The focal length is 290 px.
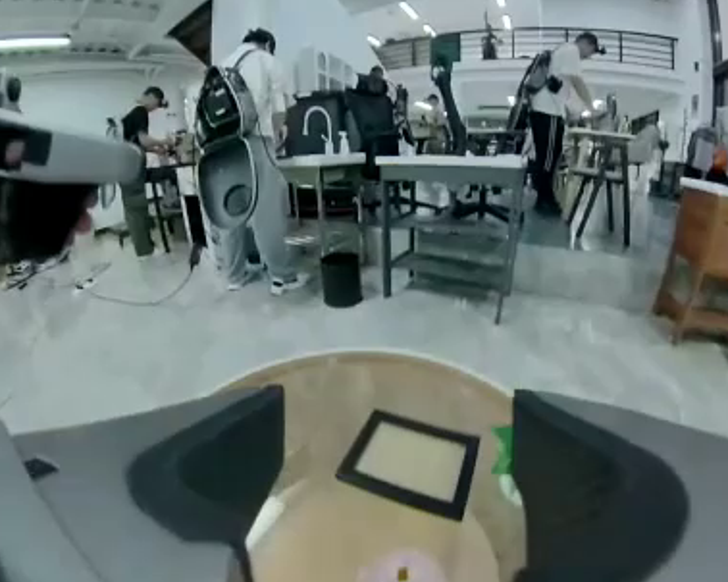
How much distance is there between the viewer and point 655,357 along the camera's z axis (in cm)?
94.3

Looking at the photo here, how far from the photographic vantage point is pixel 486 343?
1242 millimetres

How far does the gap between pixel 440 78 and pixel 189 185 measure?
2001 mm

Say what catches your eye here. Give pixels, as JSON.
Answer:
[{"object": "wooden cabinet", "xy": [727, 255]}]

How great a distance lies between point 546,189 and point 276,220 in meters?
2.409

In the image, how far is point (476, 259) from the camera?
171.6cm

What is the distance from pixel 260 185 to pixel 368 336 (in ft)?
3.197

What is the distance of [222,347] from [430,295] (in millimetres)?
1136

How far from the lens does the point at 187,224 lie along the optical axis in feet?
7.377

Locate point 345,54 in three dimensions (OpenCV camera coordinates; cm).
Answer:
(-36.9, -349.7, 354.5)

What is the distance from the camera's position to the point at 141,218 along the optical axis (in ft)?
7.828

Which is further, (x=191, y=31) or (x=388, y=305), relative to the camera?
(x=191, y=31)

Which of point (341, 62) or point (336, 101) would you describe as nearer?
point (336, 101)

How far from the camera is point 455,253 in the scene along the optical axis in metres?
1.783

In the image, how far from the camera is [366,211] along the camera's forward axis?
7.091 ft

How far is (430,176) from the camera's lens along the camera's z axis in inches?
48.33

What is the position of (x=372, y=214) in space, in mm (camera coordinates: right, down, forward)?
(61, -584, 2187)

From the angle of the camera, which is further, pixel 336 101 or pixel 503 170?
pixel 336 101
